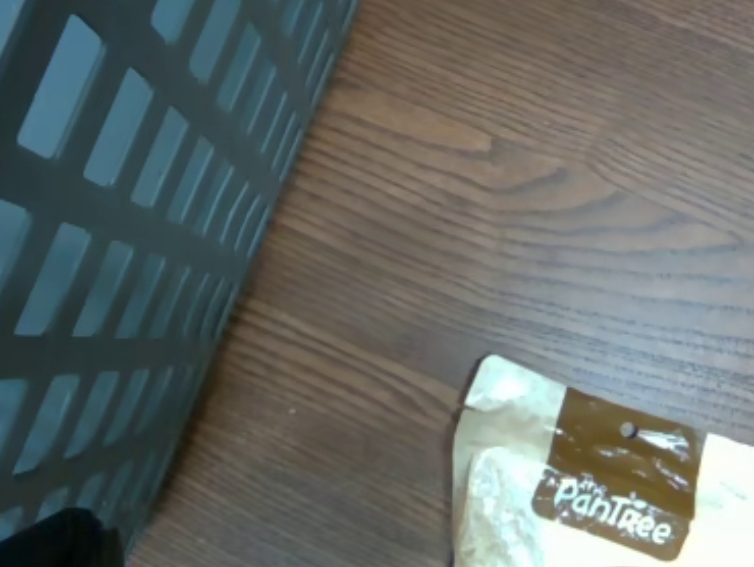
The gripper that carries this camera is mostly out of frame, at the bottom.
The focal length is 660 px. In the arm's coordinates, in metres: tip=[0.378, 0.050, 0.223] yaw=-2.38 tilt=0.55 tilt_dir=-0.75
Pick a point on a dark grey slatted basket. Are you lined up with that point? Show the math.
Dark grey slatted basket: at (47, 98)
Where the gripper would land: (443, 431)
Gap right in the picture ≈ -0.073 m
Gap up in the picture ≈ 0.076 m
Picture right, in the arm's axes = (cos(yaw), sin(yaw)) = (cos(-2.38), sin(-2.38)) = (-0.724, -0.690)
Picture up, in the arm's axes = (-sin(yaw), cos(yaw)) = (0.690, -0.724)
Move = gap right × picture right + gap up × picture up = -0.073 × (-0.724, -0.690) + 0.076 × (0.690, -0.724) = (0.105, -0.005) m
Goal = tip + move = (0.378, 0.050) + (0.105, -0.005) = (0.483, 0.045) m
Length of the move = √(0.105² + (-0.005)²) = 0.105 m
Lined up (within 0.02 m)? 0.105 ≥ 0.02, so no
